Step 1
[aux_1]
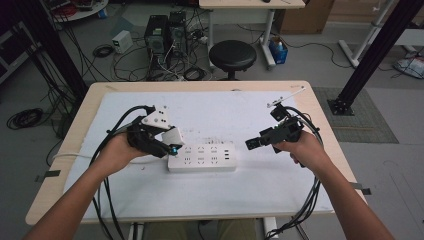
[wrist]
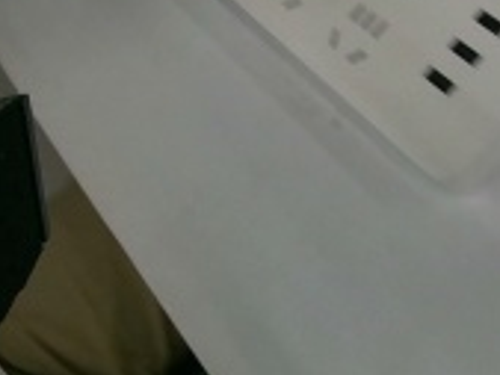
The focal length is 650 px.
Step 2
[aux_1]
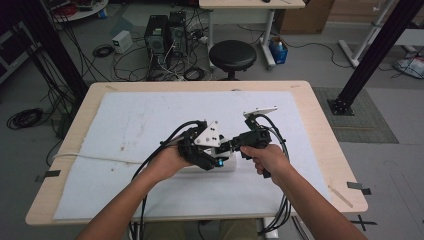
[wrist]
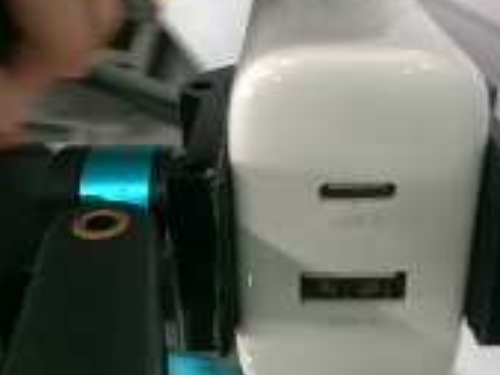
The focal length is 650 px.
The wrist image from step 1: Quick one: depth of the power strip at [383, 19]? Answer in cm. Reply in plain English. The distance between the lens and the power strip at [383, 19] is 25.1 centimeters.
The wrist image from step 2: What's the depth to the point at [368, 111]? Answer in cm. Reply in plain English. The point at [368, 111] sits 7.9 centimeters from the camera.
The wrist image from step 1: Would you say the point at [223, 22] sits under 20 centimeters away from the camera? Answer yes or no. No
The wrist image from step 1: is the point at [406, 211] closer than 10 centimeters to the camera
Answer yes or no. No
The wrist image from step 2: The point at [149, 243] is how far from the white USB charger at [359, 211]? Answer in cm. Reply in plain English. The white USB charger at [359, 211] and the point at [149, 243] are 2.9 centimeters apart.
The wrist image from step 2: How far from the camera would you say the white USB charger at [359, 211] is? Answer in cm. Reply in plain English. In camera coordinates, the white USB charger at [359, 211] has a depth of 8.5 centimeters.
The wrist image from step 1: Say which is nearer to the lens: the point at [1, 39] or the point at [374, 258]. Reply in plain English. When the point at [1, 39] and the point at [374, 258] are compared by distance to the camera, the closer is the point at [374, 258].
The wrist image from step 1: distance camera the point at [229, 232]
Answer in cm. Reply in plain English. The picture puts the point at [229, 232] at a depth of 30.4 centimeters.
